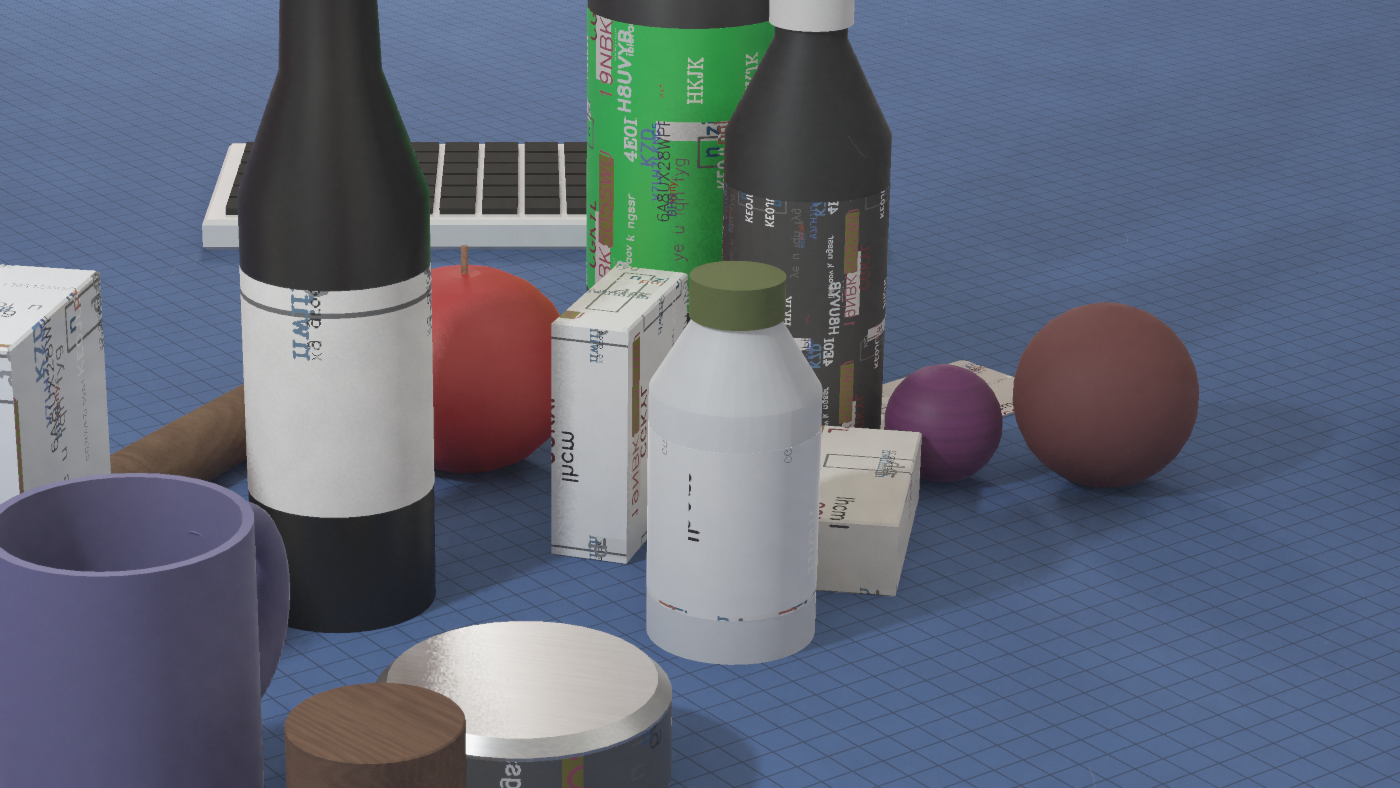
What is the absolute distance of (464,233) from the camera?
1.349 metres

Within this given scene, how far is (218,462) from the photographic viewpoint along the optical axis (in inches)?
42.35

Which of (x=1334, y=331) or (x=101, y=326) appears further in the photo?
(x=1334, y=331)

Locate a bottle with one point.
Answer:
(733, 476)

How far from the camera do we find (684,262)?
114.3cm

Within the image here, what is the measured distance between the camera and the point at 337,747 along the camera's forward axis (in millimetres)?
760

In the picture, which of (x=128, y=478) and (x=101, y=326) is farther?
(x=101, y=326)

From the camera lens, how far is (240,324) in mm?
1253

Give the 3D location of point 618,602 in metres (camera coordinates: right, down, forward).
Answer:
(-0.027, 0.068, 0.995)

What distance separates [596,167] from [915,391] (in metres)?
0.160

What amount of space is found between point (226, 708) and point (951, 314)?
544 mm

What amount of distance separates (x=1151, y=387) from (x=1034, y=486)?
0.063m

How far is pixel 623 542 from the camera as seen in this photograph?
1.021 metres

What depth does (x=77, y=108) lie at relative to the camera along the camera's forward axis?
1572 millimetres

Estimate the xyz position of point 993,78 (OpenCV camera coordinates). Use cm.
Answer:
(16.1, -17.3, 166.2)

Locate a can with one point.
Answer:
(549,704)

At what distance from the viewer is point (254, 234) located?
93.3 centimetres

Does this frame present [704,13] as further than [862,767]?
Yes

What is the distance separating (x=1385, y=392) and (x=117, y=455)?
497 mm
